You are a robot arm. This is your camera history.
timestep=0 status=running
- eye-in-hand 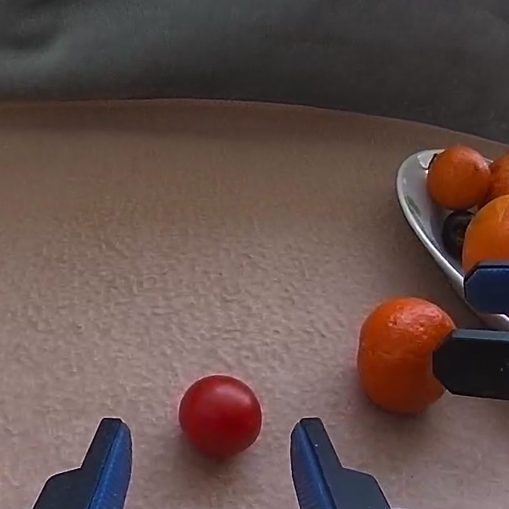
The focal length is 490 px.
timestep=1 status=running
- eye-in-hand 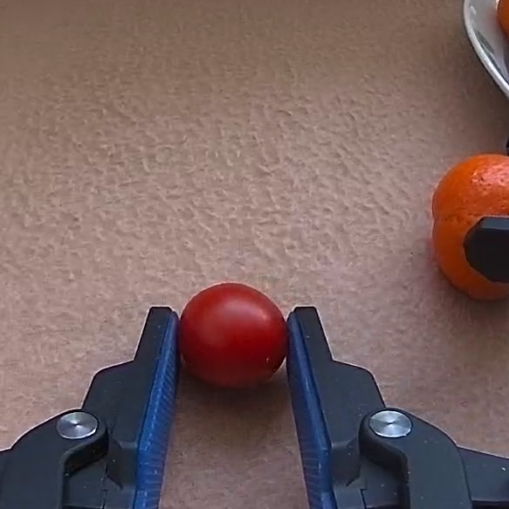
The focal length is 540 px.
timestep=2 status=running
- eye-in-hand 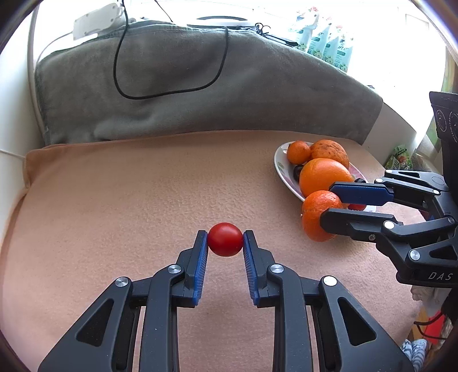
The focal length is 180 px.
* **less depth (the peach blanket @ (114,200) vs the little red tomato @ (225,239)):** the little red tomato
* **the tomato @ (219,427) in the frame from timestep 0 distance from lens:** 14 centimeters
